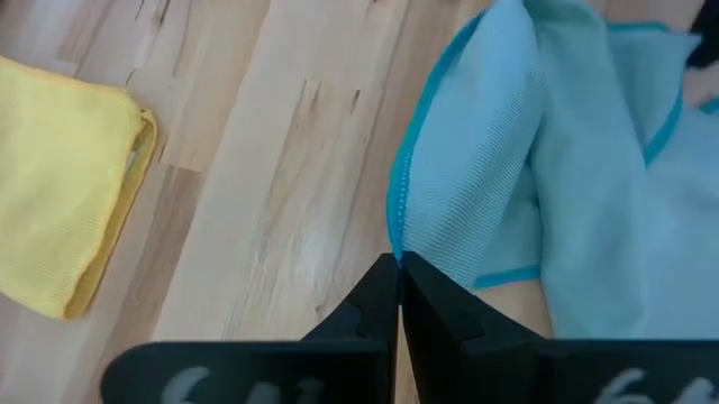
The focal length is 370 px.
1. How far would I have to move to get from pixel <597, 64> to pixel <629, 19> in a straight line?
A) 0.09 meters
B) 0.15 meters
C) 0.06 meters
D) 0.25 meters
C
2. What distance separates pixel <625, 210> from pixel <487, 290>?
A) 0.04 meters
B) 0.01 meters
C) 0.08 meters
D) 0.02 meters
C
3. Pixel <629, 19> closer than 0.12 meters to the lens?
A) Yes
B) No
B
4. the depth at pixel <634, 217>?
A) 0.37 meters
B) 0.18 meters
B
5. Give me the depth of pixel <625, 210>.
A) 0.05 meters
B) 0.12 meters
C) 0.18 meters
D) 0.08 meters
C
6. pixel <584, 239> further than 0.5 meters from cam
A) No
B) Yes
A
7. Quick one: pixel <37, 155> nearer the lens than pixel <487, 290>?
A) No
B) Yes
A
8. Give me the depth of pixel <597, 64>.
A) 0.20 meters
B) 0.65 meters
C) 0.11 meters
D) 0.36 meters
A
